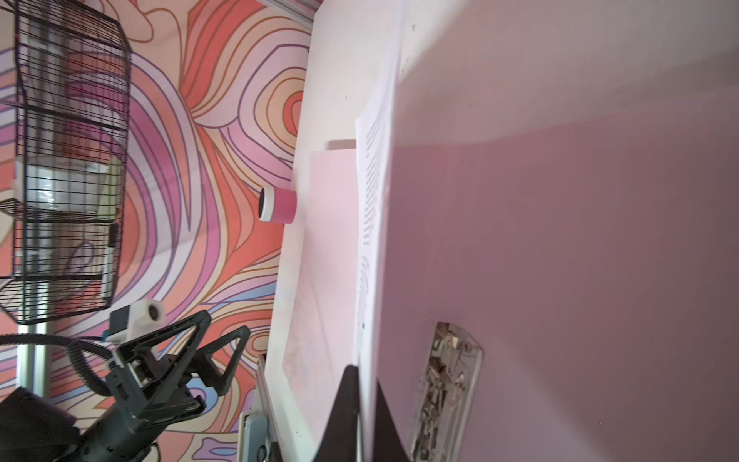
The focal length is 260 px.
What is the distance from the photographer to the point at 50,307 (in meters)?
0.415

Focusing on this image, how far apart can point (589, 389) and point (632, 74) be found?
0.381 ft

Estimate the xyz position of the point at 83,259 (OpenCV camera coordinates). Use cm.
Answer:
(-45.6, 4.6, 43.4)

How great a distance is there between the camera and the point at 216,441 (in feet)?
2.014

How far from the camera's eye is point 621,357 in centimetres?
9.5

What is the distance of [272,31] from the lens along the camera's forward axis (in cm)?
52.2

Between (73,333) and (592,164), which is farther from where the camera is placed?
(73,333)

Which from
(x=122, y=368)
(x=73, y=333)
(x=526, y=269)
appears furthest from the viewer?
(x=73, y=333)

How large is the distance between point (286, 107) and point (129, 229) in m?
0.371

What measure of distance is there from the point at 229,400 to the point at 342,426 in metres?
0.702

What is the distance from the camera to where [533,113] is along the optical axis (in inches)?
5.14

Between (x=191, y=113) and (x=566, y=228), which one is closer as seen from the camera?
(x=566, y=228)

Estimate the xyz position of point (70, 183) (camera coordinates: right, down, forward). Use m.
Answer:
(-0.357, -0.056, 0.323)

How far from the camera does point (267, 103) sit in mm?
540

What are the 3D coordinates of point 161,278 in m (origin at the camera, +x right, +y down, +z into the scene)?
(-0.381, 0.089, 0.509)

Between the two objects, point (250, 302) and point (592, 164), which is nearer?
point (592, 164)

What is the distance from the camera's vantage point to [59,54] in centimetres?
37.9

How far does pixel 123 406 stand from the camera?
23.9cm

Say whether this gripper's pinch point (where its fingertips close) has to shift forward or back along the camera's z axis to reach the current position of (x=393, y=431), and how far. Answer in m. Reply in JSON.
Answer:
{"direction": "back", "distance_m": 0.031}

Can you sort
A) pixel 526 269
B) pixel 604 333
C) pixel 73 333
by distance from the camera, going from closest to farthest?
1. pixel 604 333
2. pixel 526 269
3. pixel 73 333

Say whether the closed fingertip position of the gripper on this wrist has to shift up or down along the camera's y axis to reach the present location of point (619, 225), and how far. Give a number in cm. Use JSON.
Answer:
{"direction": "up", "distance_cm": 5.2}

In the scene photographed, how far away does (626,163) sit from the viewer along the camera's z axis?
0.325 ft

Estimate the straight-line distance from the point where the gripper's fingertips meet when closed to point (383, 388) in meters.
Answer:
0.140

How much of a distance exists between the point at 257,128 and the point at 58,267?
0.394 m

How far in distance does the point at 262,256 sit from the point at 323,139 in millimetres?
315

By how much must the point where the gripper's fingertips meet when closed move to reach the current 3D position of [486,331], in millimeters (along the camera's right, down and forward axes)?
(73, 1, 47)

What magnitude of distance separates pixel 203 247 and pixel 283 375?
0.944 ft
